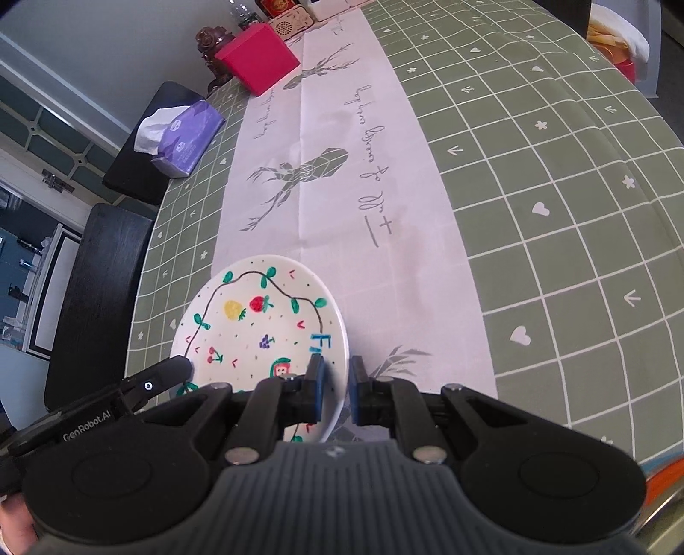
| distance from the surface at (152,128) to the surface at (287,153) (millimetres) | 339 |
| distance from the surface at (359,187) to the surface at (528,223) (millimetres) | 173 |
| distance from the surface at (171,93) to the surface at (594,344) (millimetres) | 1013 |
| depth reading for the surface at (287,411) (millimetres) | 93 |
